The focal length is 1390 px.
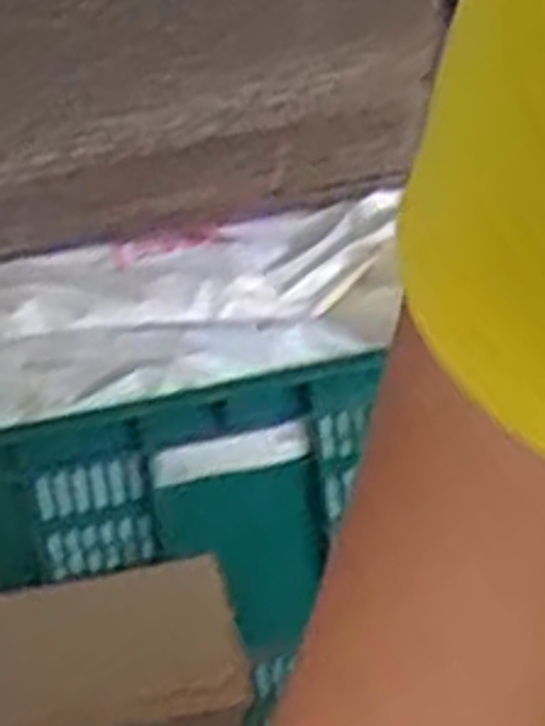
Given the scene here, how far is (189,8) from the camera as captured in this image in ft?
3.34

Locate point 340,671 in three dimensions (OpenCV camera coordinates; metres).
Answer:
(0.015, 0.068, 0.307)

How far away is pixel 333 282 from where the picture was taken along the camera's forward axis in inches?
38.35

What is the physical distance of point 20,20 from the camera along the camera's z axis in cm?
98.2

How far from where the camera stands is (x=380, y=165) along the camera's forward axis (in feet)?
3.57

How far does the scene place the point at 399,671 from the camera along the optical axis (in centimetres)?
29.3

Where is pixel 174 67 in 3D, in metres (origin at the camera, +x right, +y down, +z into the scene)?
(-0.072, -0.218, 1.032)

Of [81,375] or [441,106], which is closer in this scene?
[441,106]

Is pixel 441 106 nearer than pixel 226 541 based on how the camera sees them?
Yes

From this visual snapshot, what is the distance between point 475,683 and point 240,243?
772mm

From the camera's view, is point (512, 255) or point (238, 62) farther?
point (238, 62)

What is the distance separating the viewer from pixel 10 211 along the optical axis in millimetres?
1029

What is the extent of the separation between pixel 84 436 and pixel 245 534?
135 mm

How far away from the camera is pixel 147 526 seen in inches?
34.21

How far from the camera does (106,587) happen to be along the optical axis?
83.7 cm

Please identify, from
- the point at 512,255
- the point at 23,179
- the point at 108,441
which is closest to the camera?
the point at 512,255

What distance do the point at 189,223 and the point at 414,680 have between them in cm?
79.5

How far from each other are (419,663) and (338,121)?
2.715 feet

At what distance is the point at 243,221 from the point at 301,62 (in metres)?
0.13

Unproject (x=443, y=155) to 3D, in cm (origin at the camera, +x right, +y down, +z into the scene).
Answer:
(3.2, -3.9, 26.1)

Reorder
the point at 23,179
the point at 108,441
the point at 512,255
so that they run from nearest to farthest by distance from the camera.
the point at 512,255
the point at 108,441
the point at 23,179

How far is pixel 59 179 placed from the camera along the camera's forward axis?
1034 mm

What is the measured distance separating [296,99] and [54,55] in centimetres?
18.7
